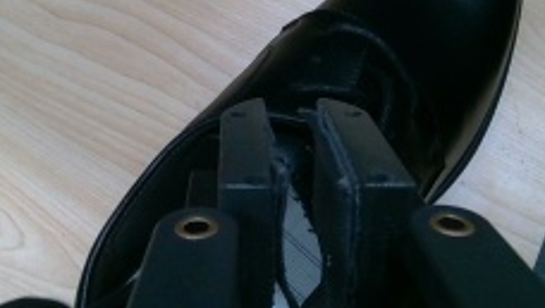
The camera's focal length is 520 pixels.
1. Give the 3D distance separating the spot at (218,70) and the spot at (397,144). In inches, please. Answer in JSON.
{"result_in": 4.9}
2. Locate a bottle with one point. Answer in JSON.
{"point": null}
